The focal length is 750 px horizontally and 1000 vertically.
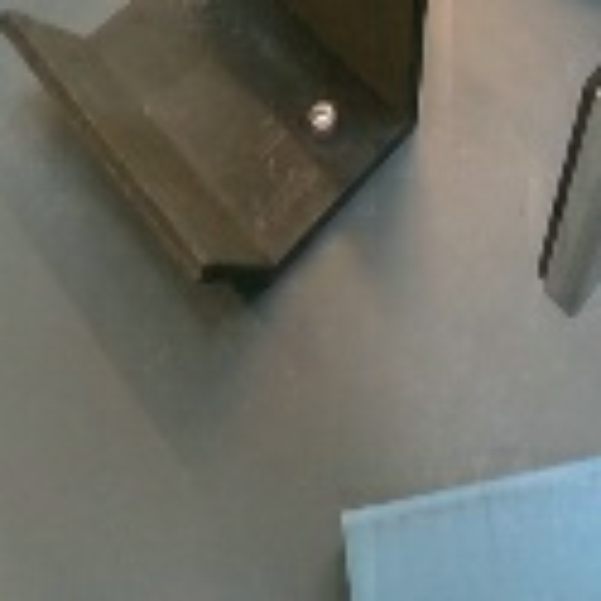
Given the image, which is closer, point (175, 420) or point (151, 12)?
point (175, 420)

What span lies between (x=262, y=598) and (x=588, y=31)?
8.71 inches

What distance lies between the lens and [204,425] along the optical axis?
25.5 centimetres

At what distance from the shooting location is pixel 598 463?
0.215m

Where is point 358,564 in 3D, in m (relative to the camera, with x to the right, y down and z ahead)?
(0.016, 0.054, 0.209)

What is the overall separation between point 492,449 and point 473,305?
0.041m

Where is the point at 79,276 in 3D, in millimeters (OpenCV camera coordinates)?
(-80, -7, 280)

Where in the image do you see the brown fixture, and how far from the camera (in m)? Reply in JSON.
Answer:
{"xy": [242, 108], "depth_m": 0.296}

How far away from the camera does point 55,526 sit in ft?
0.806

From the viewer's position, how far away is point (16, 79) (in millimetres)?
318

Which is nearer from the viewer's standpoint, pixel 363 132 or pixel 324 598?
pixel 324 598

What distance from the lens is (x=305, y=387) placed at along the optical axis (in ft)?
0.846

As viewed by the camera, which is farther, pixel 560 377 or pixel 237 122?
pixel 237 122

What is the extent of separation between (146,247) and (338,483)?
9.8cm

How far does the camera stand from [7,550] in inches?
9.60

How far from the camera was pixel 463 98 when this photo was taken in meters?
0.302

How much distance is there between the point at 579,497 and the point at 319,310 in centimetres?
10.0

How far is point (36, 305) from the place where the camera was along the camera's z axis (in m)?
0.276
